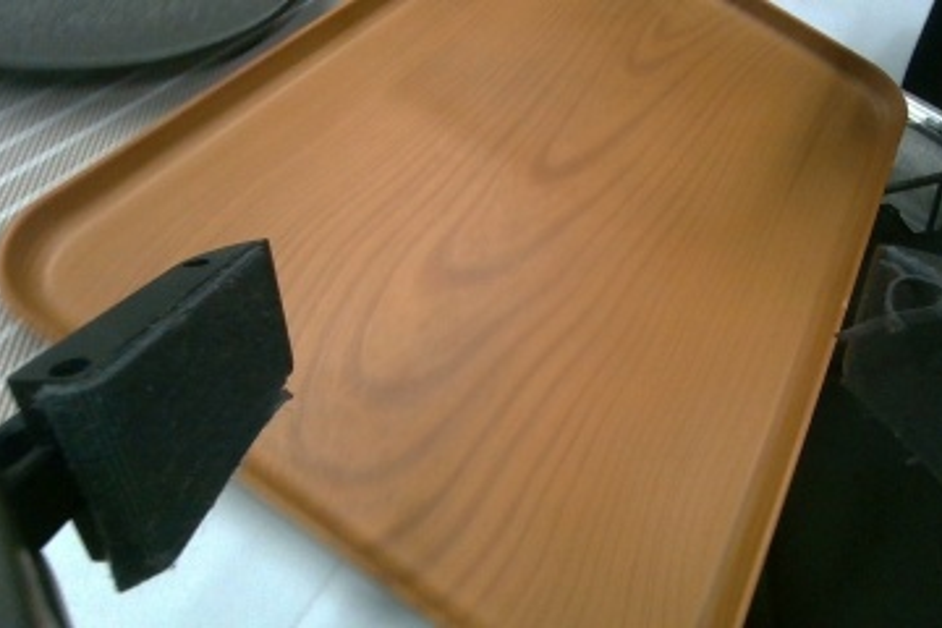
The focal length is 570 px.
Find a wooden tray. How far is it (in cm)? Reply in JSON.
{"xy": [558, 184], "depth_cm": 25.4}
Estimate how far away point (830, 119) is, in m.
0.32
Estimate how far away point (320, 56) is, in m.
0.26
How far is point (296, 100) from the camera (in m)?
0.24
